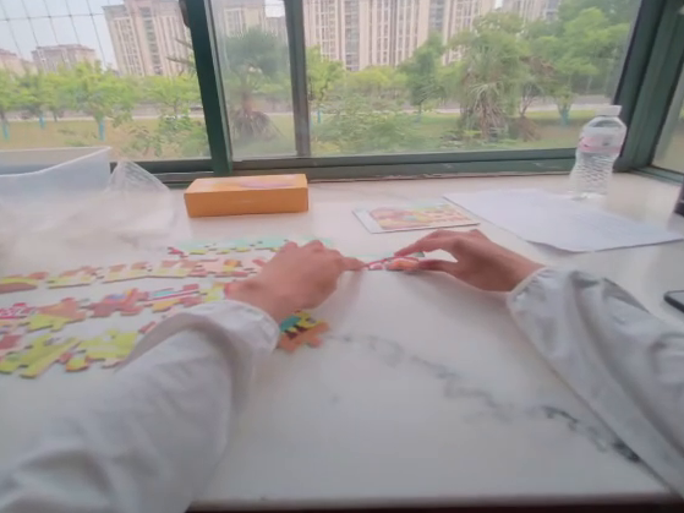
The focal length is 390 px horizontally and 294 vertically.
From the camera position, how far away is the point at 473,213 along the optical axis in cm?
69.7

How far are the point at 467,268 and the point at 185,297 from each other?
1.041 ft

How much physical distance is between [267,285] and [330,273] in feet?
0.254

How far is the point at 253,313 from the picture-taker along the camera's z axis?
0.324 metres

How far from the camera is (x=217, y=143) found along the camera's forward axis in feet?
2.593

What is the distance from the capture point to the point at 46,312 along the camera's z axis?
0.426 meters

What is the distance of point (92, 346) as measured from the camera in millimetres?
377

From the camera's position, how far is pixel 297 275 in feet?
1.254

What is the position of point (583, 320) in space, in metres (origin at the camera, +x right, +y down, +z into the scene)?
(0.191, 0.063, 0.357)

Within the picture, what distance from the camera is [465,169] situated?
3.130 ft

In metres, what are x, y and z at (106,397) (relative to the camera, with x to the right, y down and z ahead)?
(-0.146, 0.113, 0.258)

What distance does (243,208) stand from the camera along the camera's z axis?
26.32 inches

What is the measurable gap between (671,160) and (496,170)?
41.1 centimetres

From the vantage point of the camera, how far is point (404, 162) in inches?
37.17

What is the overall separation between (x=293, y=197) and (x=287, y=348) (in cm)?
39.0

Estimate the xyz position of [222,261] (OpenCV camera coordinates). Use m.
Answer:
(-0.164, 0.009, 0.531)

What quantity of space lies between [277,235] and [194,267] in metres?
0.149

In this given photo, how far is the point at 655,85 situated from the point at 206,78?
985 millimetres
